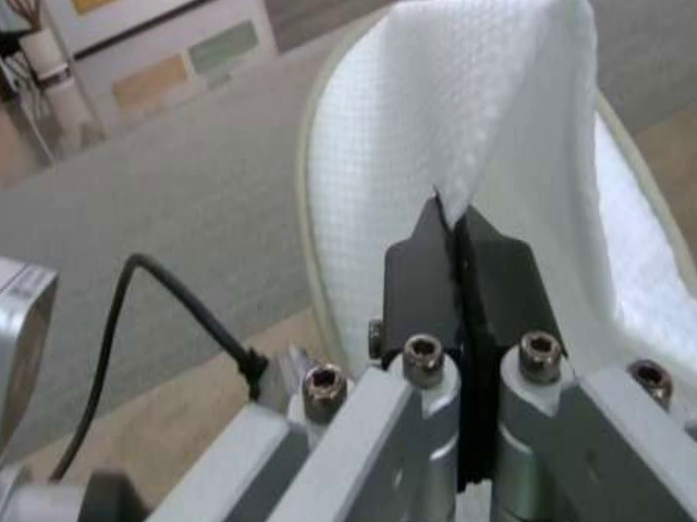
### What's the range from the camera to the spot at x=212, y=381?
It's roughly 101.1 cm from the lens.

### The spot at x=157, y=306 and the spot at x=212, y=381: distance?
My estimate is 34.4 cm.

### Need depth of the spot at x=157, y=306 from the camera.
Around 127.3 cm.

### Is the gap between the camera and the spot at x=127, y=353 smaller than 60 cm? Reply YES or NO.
NO

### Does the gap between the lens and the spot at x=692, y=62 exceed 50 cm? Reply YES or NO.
YES

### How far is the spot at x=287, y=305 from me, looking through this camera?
It's about 105.1 cm away.

